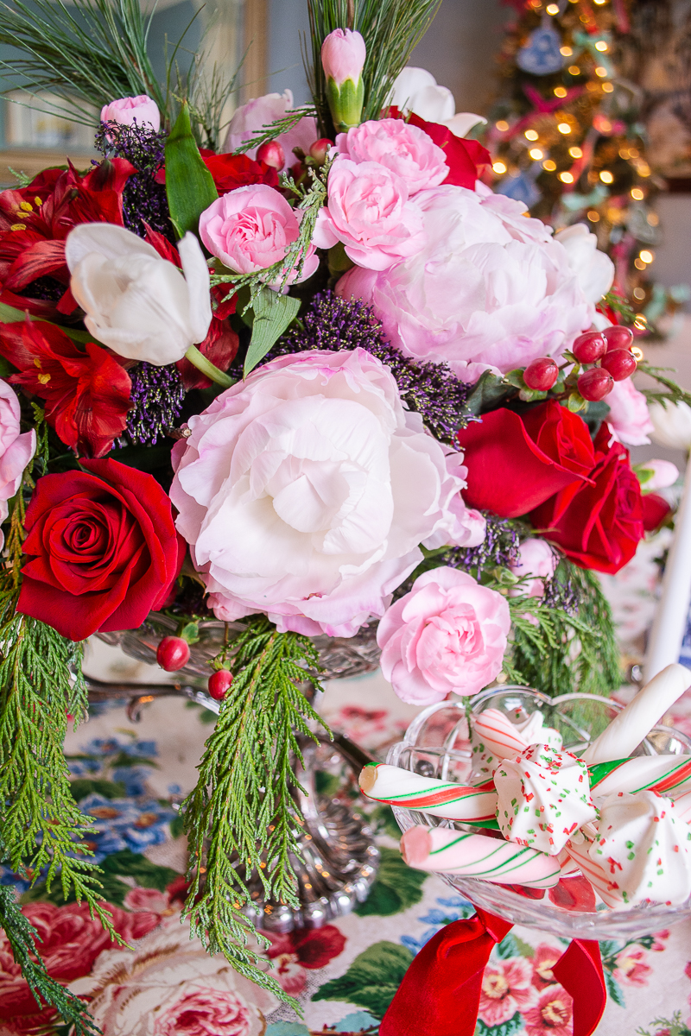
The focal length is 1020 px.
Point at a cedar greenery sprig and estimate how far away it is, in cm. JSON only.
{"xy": [250, 792], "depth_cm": 48.0}
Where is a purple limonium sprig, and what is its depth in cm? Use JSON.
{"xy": [154, 402], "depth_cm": 45.9}
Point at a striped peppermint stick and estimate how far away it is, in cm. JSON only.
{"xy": [478, 858], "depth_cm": 40.3}
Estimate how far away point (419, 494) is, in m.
0.45
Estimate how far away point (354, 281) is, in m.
0.49
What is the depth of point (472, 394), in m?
0.51
